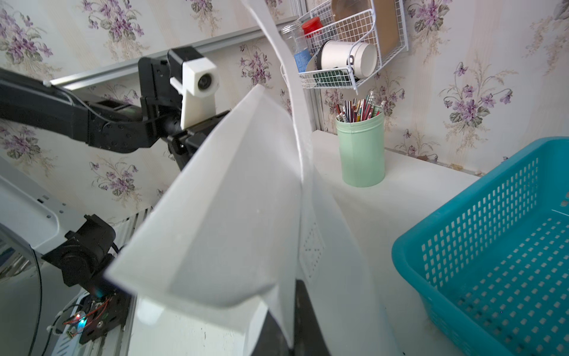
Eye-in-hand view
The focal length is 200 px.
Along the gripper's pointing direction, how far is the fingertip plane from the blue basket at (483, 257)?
That'd be 14.5 cm.
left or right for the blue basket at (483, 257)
From what I can see, right.
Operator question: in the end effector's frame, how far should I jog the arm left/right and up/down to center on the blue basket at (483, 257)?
The gripper should go 27.8 cm to the right and 13.4 cm down.
